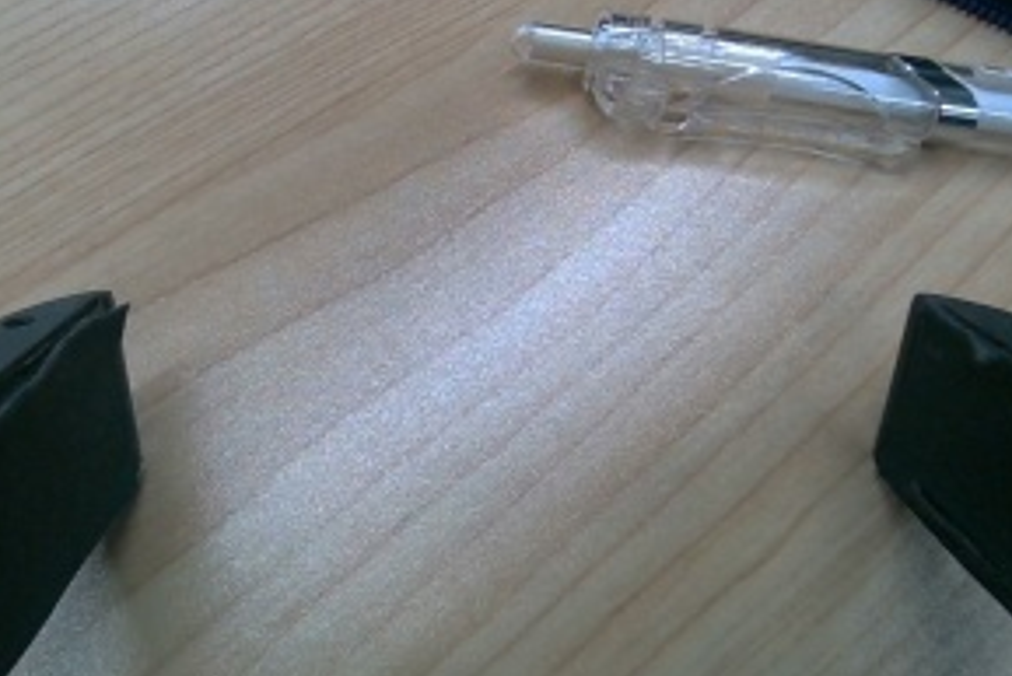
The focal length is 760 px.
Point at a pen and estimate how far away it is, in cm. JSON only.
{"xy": [838, 85], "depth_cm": 11.0}
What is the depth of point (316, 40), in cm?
12.3
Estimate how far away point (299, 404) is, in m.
0.100
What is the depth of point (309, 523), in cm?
9.4
